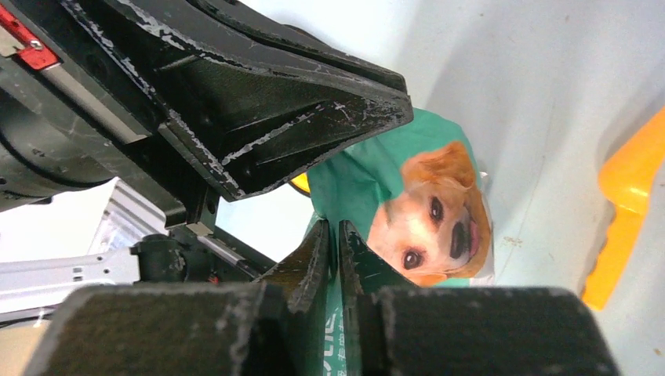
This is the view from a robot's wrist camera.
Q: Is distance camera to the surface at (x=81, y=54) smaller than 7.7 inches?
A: yep
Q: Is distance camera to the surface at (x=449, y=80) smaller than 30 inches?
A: yep
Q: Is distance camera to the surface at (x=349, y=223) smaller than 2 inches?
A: nope
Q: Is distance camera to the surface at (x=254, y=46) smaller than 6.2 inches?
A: yep
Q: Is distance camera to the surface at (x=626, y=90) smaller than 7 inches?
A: nope
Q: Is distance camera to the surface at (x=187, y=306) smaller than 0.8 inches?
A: nope
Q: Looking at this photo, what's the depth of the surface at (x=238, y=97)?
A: approx. 4.9 inches
